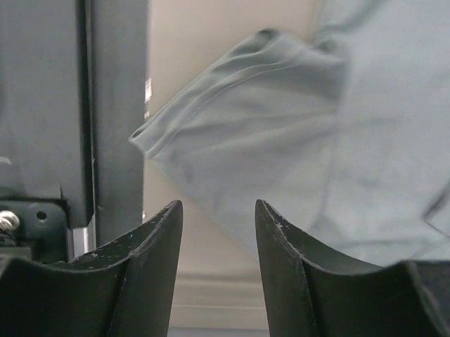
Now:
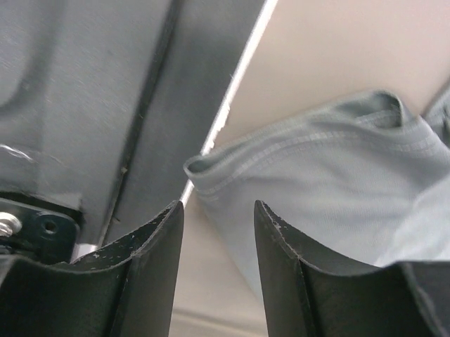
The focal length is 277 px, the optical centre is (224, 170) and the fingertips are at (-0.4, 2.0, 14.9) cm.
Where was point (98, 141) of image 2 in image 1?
[61, 138]
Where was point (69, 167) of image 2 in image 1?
[44, 164]
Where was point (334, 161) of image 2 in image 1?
[249, 98]
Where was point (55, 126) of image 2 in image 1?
[23, 132]
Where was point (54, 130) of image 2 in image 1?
[23, 136]
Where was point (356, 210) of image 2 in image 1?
[289, 136]
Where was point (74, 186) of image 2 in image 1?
[53, 179]
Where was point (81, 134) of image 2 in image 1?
[45, 134]
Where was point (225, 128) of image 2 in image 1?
[152, 96]
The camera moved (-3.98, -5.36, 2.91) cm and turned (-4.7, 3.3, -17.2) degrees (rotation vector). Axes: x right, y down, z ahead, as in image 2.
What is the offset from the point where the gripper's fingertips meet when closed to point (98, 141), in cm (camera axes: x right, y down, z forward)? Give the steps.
In image 1: (61, 138)
Lens distortion: small
With the camera's turn undone = (61, 138) rotated by (4.7, -3.3, 17.2) degrees = (57, 61)
Parallax in y = 61 - 141 = -80 px
Pixels from centre = 61 - 170 = -109 px
Depth = (focal length · move down - pixels from centre · move ahead) / parallax = (277 · (-5.36) - (-109) · 2.91) / (-80) = (-1484.72 - (-317.19)) / (-80) = -1167.53 / (-80) = 14.6 cm
Right of the camera = (x - centre x) · depth / focal length = (98 - 224) · 14.6 / 277 = -6.6 cm
Down from the camera = (y - centre y) · depth / focal length = (141 - 170) · 14.6 / 277 = -1.5 cm
From the fingertips = (right, down, depth) - fingertips = (-6.6, -1.5, 14.6) - (-0.4, 2.0, 14.9) = (-6.2, -3.5, -0.3) cm
Between the fingers? no
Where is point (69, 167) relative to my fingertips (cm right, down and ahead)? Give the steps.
In image 1: (44, 164)
Lens distortion: small
With the camera's turn undone = (44, 164) rotated by (4.7, -3.3, 17.2) degrees = (32, 82)
Parallax in y = 82 - 167 = -85 px
Pixels from centre = 82 - 170 = -88 px
Depth = (focal length · move down - pixels from centre · move ahead) / parallax = (277 · (-5.36) - (-88) · 2.91) / (-85) = (-1484.72 - (-256.08)) / (-85) = -1228.64 / (-85) = 14.5 cm
Right of the camera = (x - centre x) · depth / focal length = (69 - 224) · 14.5 / 277 = -8.1 cm
Down from the camera = (y - centre y) · depth / focal length = (167 - 170) · 14.5 / 277 = -0.2 cm
From the fingertips = (right, down, depth) - fingertips = (-8.1, -0.2, 14.5) - (-0.4, 2.0, 14.9) = (-7.7, -2.2, -0.4) cm
Between the fingers? no
